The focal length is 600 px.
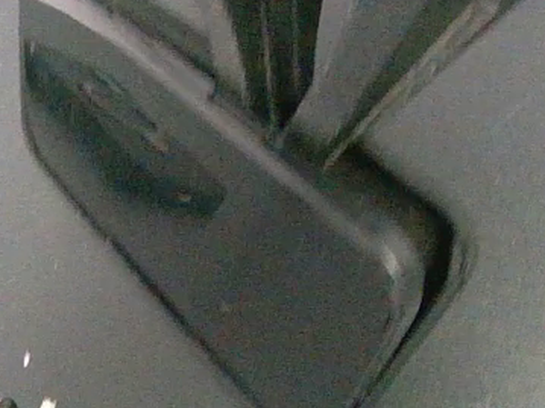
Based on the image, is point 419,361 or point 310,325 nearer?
point 310,325

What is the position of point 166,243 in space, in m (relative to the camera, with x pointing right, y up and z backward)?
(-0.029, -0.011, -0.160)

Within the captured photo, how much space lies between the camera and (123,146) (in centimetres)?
15.6

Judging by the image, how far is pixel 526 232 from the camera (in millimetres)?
161

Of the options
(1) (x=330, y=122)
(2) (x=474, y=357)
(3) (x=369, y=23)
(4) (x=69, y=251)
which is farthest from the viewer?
(4) (x=69, y=251)

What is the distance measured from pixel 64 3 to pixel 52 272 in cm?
8.6

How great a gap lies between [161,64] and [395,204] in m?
0.061

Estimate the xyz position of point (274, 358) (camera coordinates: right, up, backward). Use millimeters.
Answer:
(0, -37, -143)

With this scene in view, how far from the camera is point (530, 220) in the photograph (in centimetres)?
16.2

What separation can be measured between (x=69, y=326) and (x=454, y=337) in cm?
11.4

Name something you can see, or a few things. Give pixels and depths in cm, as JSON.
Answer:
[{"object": "phone", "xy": [207, 217], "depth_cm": 14.1}]

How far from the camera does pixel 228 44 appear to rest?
120 mm

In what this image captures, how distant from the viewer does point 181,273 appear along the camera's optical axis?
0.160 metres

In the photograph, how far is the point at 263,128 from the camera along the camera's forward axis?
12.6 centimetres

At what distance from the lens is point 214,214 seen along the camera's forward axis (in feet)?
0.454

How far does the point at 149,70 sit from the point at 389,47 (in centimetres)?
6.6

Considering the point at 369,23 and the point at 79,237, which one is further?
the point at 79,237

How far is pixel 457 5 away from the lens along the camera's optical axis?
0.082m
